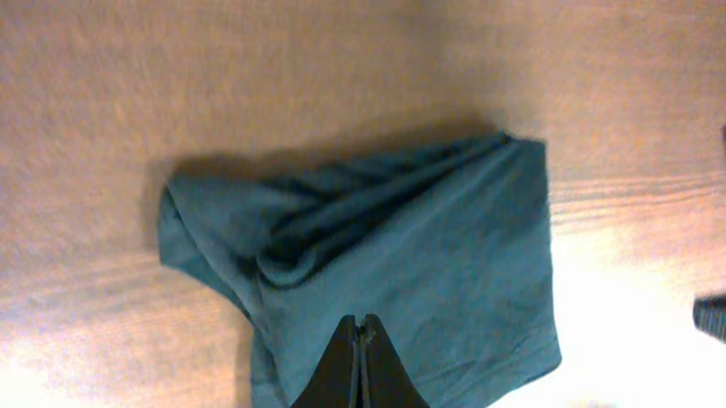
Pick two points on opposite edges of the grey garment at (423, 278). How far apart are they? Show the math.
True span ~ 22.9 cm
Opposite edges: (235, 303), (550, 262)
Span in pixels = sqrt((550 - 235)**2 + (303 - 262)**2) = 318 px
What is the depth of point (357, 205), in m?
0.228
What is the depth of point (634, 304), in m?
0.386
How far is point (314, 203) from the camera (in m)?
0.227
